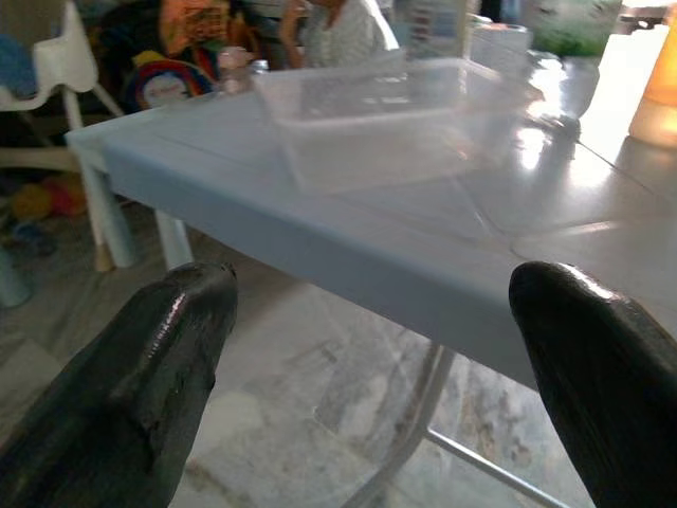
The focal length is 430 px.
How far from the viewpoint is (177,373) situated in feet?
0.22

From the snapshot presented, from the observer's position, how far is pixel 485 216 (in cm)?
22.7

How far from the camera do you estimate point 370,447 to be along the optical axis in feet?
2.89

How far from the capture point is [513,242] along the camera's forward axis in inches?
8.10

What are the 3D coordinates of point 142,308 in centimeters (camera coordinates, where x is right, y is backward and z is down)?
(-3.2, -7.0, 1.0)

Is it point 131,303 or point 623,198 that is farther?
point 623,198

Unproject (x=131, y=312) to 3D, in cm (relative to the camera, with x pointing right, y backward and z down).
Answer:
(-3.4, -6.9, 1.1)

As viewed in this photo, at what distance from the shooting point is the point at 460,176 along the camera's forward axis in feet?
0.88

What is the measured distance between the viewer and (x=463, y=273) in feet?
0.61

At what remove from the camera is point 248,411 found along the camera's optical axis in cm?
95.5

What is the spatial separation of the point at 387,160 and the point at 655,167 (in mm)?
179

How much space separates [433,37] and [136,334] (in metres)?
0.40

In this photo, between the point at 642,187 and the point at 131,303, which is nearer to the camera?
the point at 131,303

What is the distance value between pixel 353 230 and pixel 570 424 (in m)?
0.15

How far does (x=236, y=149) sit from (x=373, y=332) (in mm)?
890

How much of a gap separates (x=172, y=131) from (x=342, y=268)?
198 millimetres

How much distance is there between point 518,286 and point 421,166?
0.19 meters

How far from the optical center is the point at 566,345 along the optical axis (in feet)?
0.26

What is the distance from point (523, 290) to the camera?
9.6cm

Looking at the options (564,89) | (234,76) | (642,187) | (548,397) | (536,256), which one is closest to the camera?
(548,397)

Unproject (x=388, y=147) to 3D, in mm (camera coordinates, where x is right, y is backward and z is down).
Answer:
(35, -296, -69)

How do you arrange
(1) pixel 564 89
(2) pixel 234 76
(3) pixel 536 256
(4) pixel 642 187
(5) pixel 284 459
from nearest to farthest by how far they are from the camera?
1. (3) pixel 536 256
2. (4) pixel 642 187
3. (1) pixel 564 89
4. (5) pixel 284 459
5. (2) pixel 234 76

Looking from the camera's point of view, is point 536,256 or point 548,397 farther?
point 536,256
